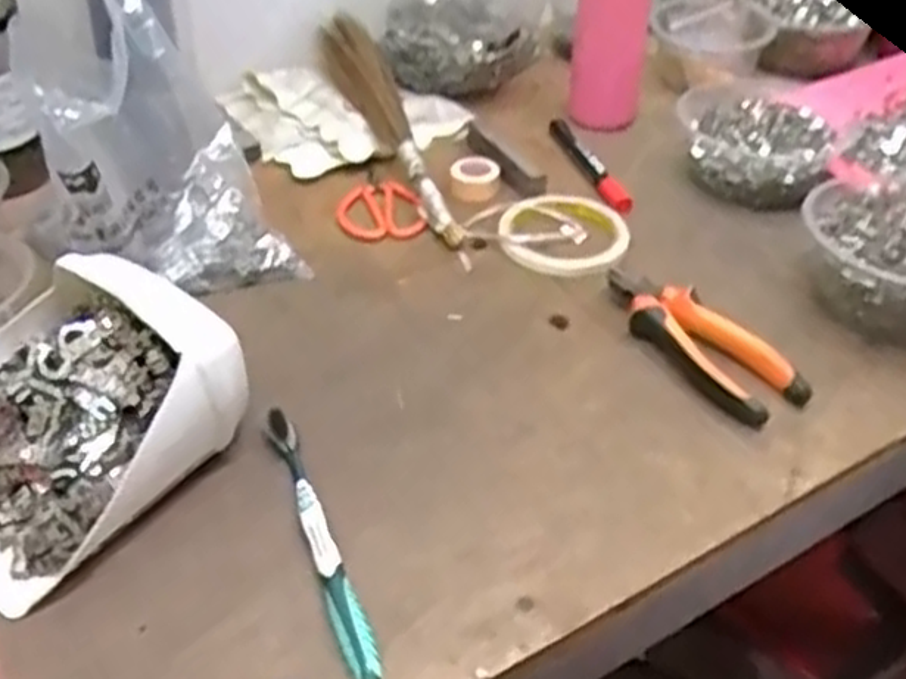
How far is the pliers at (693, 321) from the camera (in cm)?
63.9
